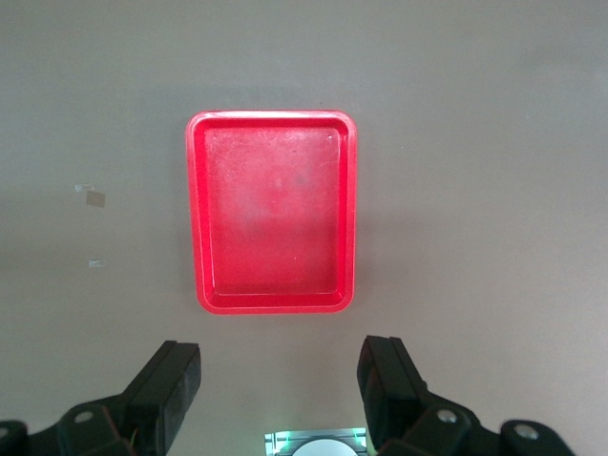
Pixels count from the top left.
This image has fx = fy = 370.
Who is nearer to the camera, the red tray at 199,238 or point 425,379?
the red tray at 199,238
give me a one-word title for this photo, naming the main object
tray
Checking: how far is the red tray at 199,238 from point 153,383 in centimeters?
45.4 centimetres
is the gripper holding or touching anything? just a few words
no, nothing
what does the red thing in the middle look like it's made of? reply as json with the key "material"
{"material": "plastic"}
